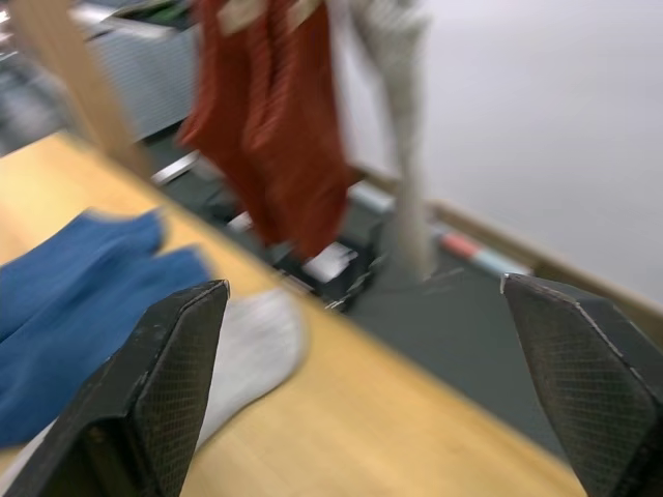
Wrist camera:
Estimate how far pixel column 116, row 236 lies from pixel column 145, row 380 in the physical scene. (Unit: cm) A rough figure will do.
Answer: Roughly 34 cm.
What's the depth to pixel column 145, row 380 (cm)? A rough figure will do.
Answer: Roughly 6 cm.
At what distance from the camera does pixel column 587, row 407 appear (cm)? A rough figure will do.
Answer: Roughly 7 cm.
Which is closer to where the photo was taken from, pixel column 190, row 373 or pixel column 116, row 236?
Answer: Pixel column 190, row 373.
